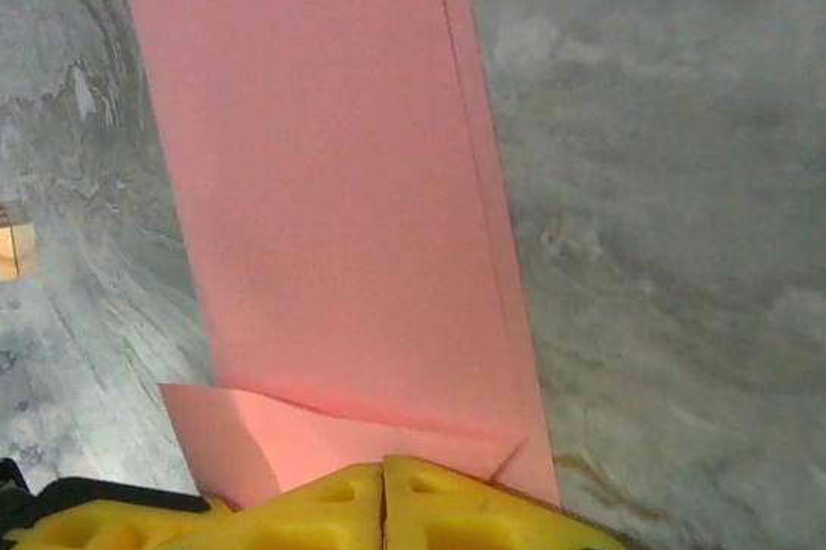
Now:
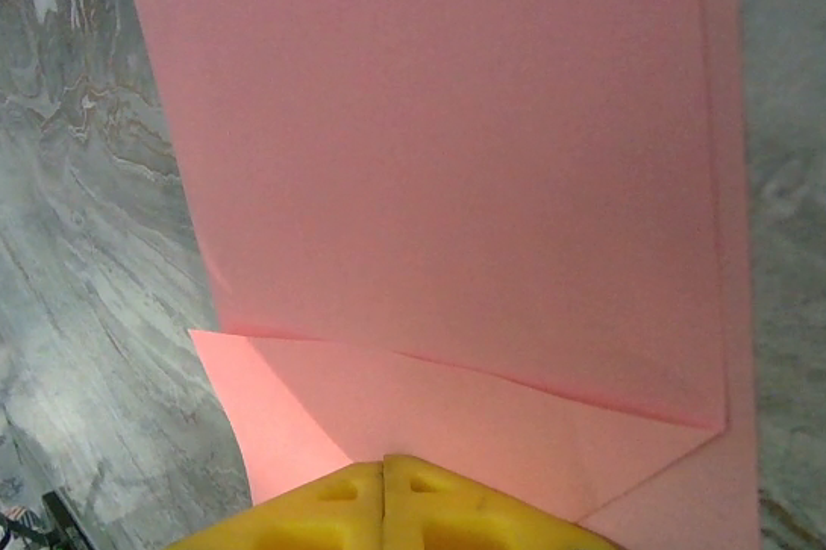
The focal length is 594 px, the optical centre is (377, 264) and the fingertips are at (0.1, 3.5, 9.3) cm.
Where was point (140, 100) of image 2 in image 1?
[159, 182]
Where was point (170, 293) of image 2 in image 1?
[189, 342]
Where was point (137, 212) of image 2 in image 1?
[161, 275]
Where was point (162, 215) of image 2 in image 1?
[181, 276]
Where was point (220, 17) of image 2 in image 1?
[214, 119]
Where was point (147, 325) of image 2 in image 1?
[172, 371]
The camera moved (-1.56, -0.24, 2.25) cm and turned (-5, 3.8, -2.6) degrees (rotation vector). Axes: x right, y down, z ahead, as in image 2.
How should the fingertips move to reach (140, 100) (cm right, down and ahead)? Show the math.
Same point in image 1: (159, 182)
Lens distortion: small
With the camera's turn undone = (159, 182) rotated by (5, -3.8, 2.6) degrees = (114, 114)
Parallax in x = 114 − 140 = -26 px
Pixels from centre = 114 − 377 = -263 px
Depth = (focal length × move right − pixels from centre × move ahead) ÷ parallax = (594 × (-1.56) − (-263) × 2.25) ÷ (-26) = (-926.64 − (-591.75)) ÷ (-26) = -334.89 ÷ (-26) = 12.9 cm
Right of the camera = (x − centre x) × depth ÷ focal length = (140 − 377) × 12.9 ÷ 594 = -5.1 cm
Down from the camera = (y − centre y) × depth ÷ focal length = (100 − 264) × 12.9 ÷ 594 = -3.6 cm
From the fingertips = (right, down, depth) − fingertips = (-5.1, -3.6, 12.9) − (0.1, 3.5, 9.3) = (-5.2, -7.1, 3.6) cm
Between the fingers? no
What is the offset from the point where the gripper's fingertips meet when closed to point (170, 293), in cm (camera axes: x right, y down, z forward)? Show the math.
Same point in image 1: (189, 342)
Lens distortion: small
With the camera's turn undone = (189, 342) rotated by (5, -3.8, 2.6) degrees = (144, 281)
Parallax in x = 144 − 170 = -26 px
Pixels from centre = 144 − 377 = -233 px
Depth = (focal length × move right − pixels from centre × move ahead) ÷ parallax = (594 × (-1.56) − (-233) × 2.25) ÷ (-26) = (-926.64 − (-524.25)) ÷ (-26) = -402.39 ÷ (-26) = 15.5 cm
Right of the camera = (x − centre x) × depth ÷ focal length = (170 − 377) × 15.5 ÷ 594 = -5.4 cm
Down from the camera = (y − centre y) × depth ÷ focal length = (293 − 264) × 15.5 ÷ 594 = 0.8 cm
From the fingertips = (right, down, depth) − fingertips = (-5.4, 0.8, 15.5) − (0.1, 3.5, 9.3) = (-5.5, -2.7, 6.2) cm
Between the fingers? no
